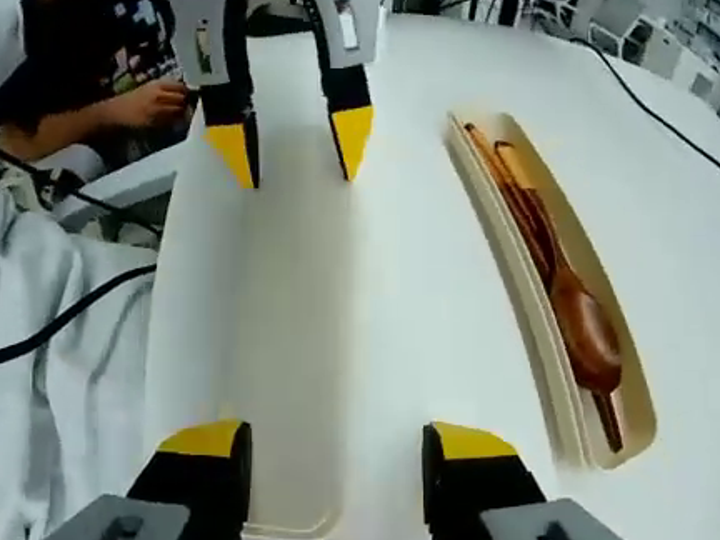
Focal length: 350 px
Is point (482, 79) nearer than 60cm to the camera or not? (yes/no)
Yes.
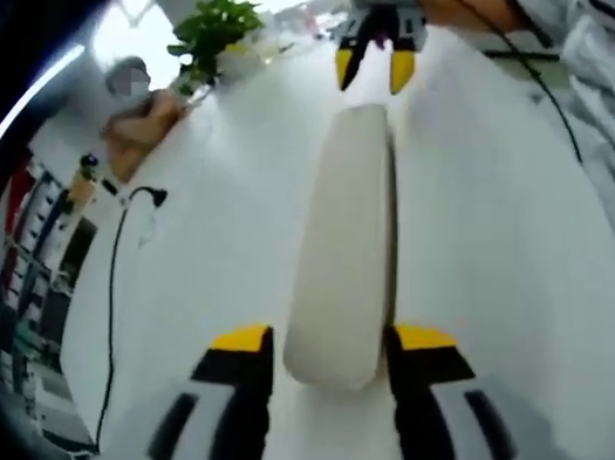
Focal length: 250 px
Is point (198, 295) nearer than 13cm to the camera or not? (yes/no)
No.
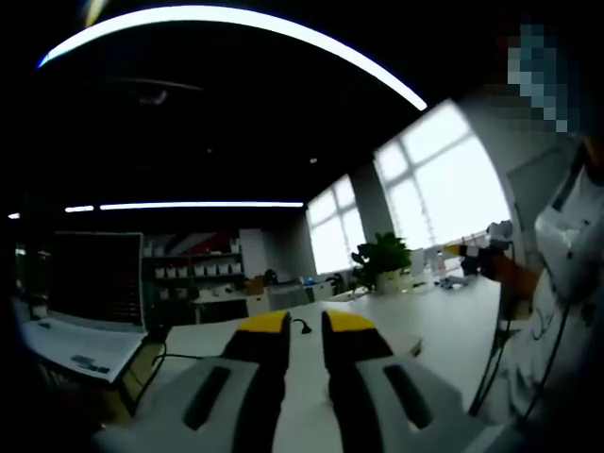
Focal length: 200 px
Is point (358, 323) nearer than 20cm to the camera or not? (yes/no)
Yes.
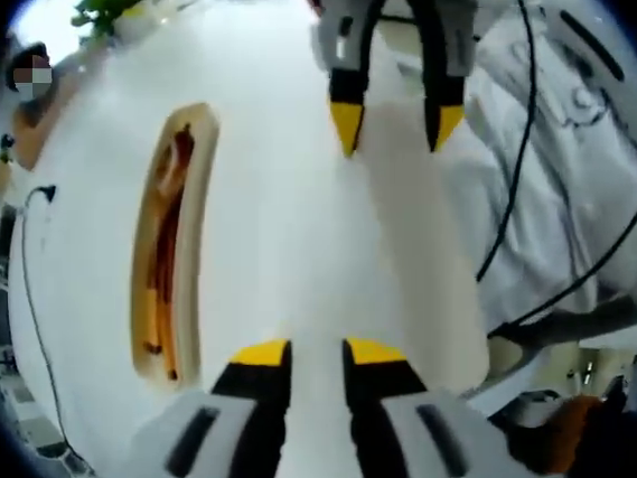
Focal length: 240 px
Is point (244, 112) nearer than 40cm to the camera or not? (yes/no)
Yes.
